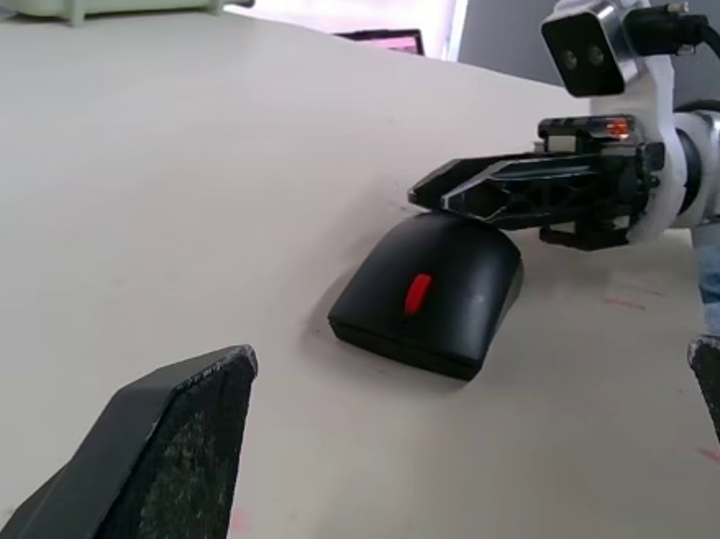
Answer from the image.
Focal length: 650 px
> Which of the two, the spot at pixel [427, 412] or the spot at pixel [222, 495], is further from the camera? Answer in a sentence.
Looking at the spot at pixel [427, 412] and the spot at pixel [222, 495], the one further back is the spot at pixel [427, 412].
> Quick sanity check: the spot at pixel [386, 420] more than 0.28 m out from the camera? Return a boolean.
false
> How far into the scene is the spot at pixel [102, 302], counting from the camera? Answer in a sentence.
The spot at pixel [102, 302] has a depth from the camera of 0.240 m.
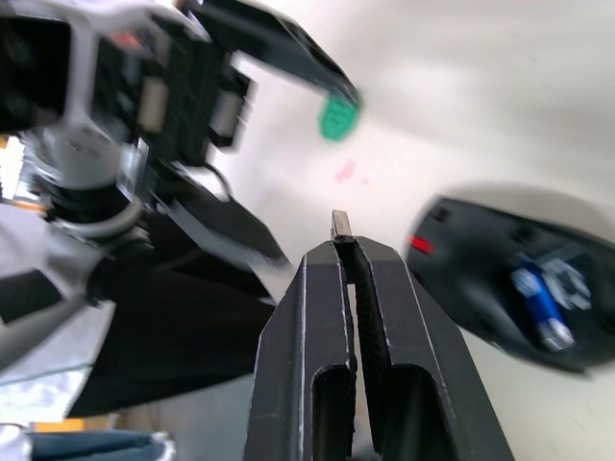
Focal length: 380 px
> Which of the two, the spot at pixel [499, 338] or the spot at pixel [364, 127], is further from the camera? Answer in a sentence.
Looking at the spot at pixel [499, 338] and the spot at pixel [364, 127], the one further back is the spot at pixel [364, 127].
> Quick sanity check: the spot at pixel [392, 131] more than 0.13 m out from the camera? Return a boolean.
true
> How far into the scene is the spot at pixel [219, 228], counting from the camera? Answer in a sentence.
The spot at pixel [219, 228] has a depth from the camera of 0.146 m.
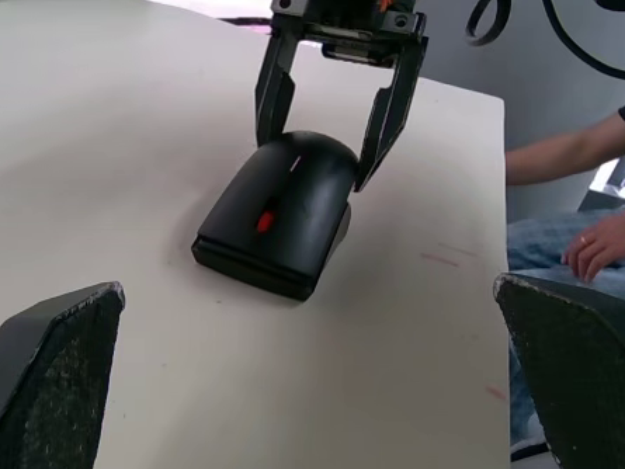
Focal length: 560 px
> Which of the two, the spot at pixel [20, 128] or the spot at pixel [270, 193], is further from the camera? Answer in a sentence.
Looking at the spot at pixel [20, 128] and the spot at pixel [270, 193], the one further back is the spot at pixel [20, 128].
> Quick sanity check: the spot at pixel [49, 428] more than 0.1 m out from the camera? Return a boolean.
false
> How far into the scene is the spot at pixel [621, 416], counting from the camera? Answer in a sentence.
The spot at pixel [621, 416] has a depth from the camera of 0.073 m.
